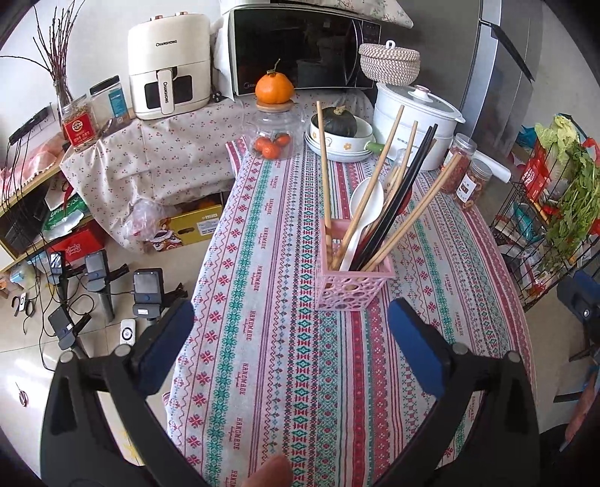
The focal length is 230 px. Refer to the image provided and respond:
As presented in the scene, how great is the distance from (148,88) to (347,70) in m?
0.567

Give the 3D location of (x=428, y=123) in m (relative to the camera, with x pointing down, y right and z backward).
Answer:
(-0.248, 0.307, -0.399)

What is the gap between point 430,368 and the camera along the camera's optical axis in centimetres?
6.2

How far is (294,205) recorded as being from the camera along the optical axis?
417 mm

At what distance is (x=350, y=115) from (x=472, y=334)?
1.659 ft

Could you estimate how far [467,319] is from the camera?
0.879ft

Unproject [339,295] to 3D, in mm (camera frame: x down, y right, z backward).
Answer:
(69, 58, -258)

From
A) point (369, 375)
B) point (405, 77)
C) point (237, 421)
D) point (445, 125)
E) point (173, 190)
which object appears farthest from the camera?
point (173, 190)

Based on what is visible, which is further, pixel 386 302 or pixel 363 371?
pixel 386 302

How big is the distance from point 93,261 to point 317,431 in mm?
741

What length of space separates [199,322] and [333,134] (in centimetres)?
44.3

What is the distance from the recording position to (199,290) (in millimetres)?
304

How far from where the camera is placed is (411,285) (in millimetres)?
316

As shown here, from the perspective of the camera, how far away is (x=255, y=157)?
0.514 m

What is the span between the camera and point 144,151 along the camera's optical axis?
1.647 ft

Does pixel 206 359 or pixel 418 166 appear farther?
pixel 206 359

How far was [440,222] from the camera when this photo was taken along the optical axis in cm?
40.6
